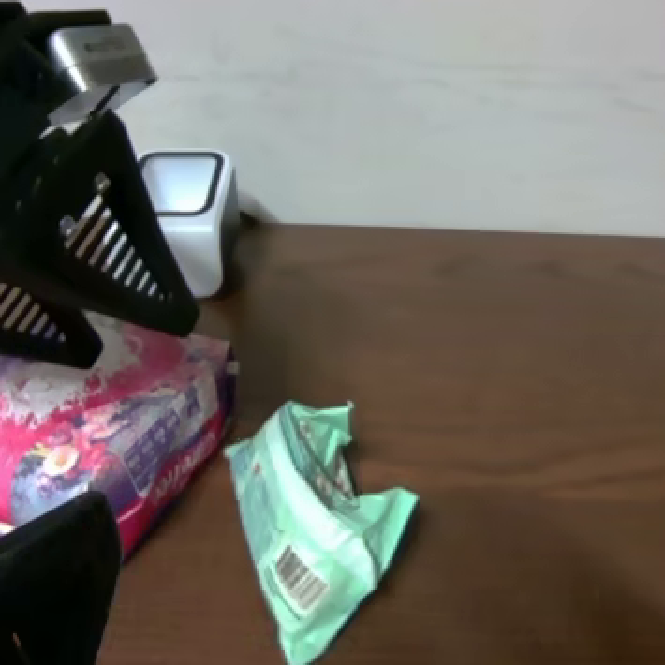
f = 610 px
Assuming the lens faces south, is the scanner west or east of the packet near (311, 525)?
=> east
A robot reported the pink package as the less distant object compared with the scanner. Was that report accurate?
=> yes
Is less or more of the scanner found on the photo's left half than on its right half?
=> more
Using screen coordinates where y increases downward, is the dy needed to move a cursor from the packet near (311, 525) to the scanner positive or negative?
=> negative
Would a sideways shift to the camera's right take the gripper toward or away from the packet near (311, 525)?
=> away from
